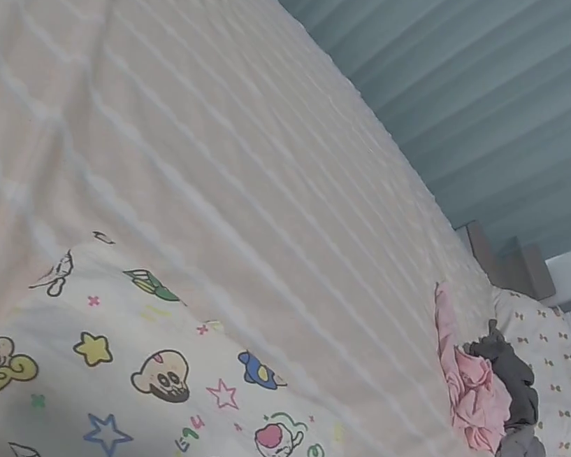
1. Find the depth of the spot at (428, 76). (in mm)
1304 mm.
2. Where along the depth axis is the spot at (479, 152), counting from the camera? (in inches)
56.3 in.
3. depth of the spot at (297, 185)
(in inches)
21.8 in.
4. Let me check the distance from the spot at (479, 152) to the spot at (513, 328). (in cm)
70.3 cm.
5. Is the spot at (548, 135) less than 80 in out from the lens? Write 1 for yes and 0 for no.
1
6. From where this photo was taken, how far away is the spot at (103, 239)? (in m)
0.254 m.
